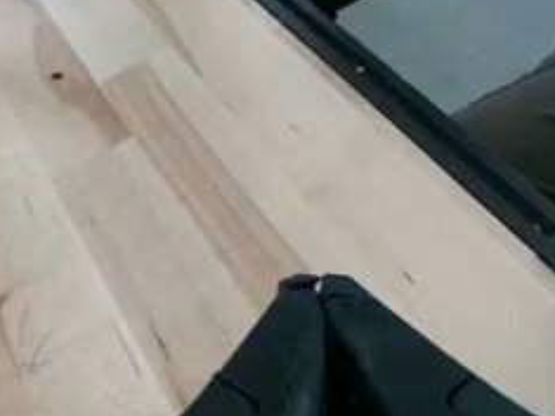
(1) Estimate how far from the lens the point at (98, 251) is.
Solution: Around 32.5 cm
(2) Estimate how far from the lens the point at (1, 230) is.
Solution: Around 34.3 cm
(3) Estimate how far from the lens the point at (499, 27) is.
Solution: Around 151.2 cm
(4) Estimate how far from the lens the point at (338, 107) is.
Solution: Around 35.1 cm
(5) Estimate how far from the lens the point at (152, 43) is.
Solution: Around 40.6 cm
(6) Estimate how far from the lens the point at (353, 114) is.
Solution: Around 34.6 cm
